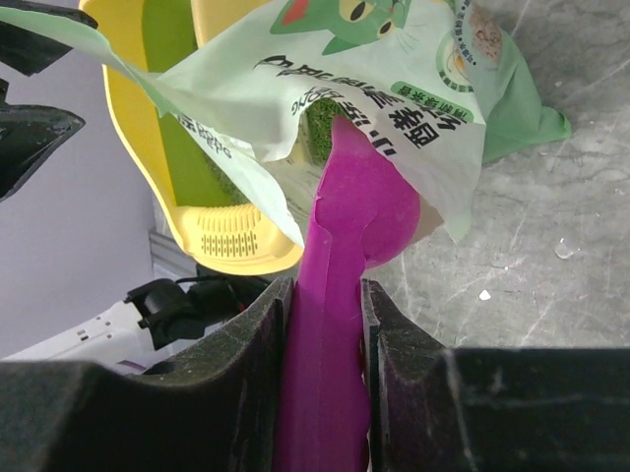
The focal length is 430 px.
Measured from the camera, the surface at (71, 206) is 77.7 centimeters away.
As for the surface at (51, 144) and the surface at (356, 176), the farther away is the surface at (51, 144).
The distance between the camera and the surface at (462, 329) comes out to 39.5 centimeters.
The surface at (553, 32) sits 29.0 centimeters from the camera.
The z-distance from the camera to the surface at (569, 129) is 28.9 centimeters.
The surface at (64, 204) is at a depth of 76.9 centimeters.
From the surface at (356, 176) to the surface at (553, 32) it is 22.1 centimeters.
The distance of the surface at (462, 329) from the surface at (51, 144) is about 35.3 centimeters.
